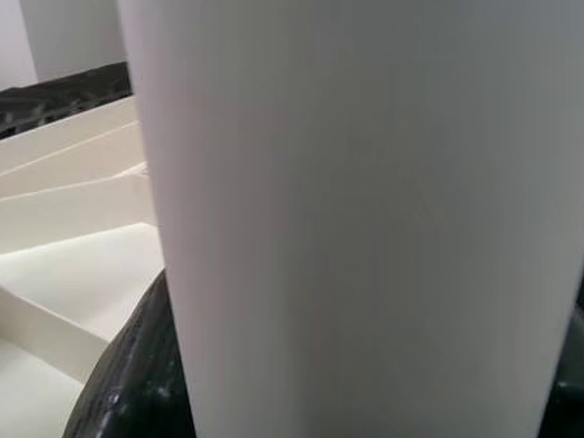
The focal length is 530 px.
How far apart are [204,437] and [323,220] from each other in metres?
0.03

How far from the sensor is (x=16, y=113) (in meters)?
0.61

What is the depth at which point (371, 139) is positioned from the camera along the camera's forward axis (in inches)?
1.99

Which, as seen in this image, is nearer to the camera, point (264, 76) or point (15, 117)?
point (264, 76)

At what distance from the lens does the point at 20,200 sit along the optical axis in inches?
11.87

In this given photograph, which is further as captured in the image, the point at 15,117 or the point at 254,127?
the point at 15,117

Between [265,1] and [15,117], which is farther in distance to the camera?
[15,117]

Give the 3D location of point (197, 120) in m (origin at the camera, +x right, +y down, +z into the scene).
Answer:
(-0.009, -0.010, 0.053)

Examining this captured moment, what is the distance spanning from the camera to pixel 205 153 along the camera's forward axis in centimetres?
5.4

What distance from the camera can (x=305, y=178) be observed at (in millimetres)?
53

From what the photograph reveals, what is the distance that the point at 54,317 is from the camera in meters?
0.21

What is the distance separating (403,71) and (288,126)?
12 mm

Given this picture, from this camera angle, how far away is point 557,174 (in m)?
0.05

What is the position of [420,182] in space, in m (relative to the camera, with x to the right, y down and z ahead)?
(0.013, -0.004, 0.052)

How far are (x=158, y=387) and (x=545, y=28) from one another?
5.3 centimetres

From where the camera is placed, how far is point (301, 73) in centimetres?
4.8

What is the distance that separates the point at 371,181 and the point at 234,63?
0.68 inches

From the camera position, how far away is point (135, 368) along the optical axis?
6.1cm

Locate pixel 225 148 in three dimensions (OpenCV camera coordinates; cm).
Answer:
(-0.7, -0.7, 5.3)
